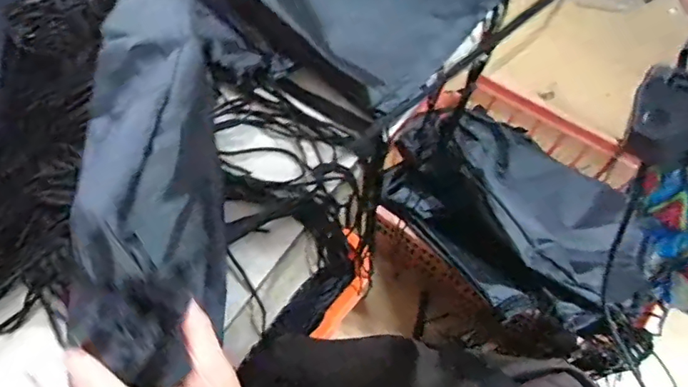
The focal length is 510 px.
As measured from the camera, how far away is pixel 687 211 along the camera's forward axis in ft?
1.07

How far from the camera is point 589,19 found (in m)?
1.26

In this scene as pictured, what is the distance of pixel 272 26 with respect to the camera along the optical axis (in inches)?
21.07

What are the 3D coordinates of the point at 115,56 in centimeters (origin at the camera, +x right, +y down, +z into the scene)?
(-19.2, -11.6, 43.2)

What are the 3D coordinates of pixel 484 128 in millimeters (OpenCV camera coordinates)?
(269, -124, 980)

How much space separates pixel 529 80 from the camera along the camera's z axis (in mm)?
1474

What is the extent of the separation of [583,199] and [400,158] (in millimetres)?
350

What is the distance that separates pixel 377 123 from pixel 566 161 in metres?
0.71

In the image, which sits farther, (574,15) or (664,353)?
(574,15)

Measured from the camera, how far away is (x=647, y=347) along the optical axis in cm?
86.0

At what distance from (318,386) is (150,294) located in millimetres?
373

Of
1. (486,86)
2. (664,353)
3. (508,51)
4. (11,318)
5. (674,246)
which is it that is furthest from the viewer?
(508,51)

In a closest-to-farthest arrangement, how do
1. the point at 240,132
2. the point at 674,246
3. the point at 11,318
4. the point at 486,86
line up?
the point at 674,246
the point at 11,318
the point at 240,132
the point at 486,86

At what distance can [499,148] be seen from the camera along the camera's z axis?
970 millimetres

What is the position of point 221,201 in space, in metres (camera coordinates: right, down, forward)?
(-0.115, 0.008, 0.479)

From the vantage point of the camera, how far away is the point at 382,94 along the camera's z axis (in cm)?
52.9

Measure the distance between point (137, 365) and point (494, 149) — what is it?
81.1cm

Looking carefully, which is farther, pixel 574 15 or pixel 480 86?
pixel 574 15

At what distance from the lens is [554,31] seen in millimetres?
1320

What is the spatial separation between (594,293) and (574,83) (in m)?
0.75

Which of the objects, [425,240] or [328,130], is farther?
[425,240]

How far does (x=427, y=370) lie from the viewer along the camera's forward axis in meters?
0.57

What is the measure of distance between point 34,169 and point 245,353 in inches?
10.59
